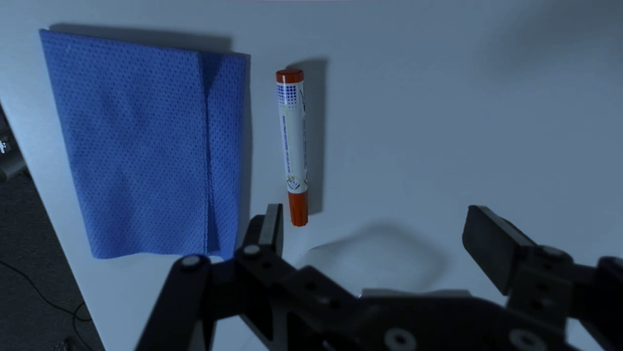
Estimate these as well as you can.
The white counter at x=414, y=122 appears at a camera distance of 28.4 cm.
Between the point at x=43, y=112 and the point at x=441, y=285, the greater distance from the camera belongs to the point at x=441, y=285.
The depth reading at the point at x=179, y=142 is 27.6 cm.
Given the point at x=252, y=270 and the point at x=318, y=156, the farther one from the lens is the point at x=318, y=156.
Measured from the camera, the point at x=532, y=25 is 25.3 cm away.
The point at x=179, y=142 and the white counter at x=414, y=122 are 18.5 cm apart.
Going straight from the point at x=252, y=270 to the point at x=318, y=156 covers 19.6 cm.
